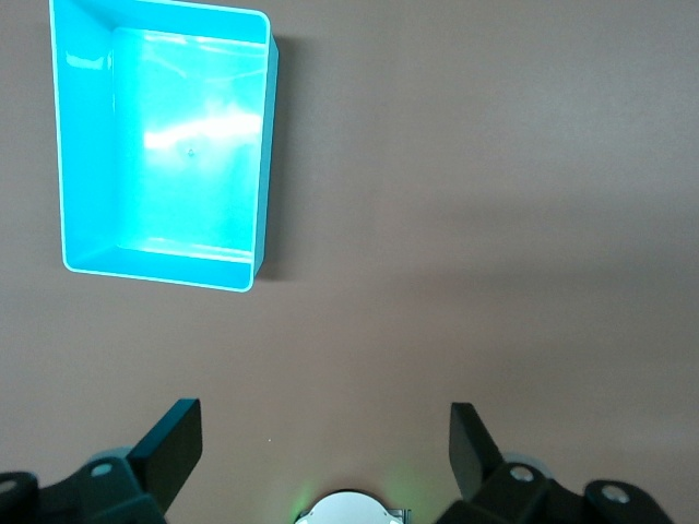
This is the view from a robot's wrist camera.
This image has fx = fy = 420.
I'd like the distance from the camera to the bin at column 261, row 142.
510 mm
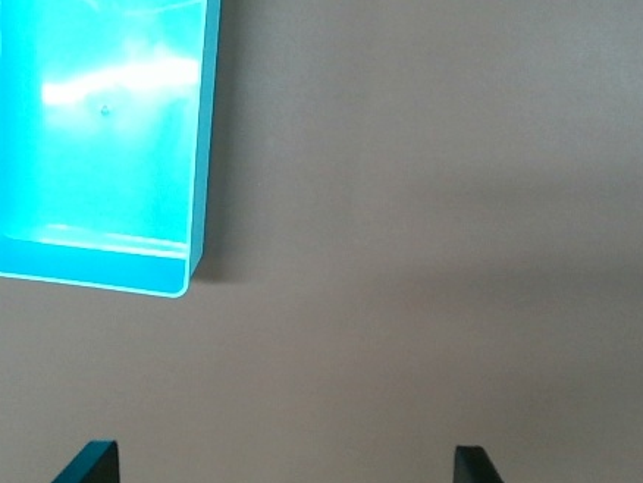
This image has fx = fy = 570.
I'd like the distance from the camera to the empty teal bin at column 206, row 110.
563 mm
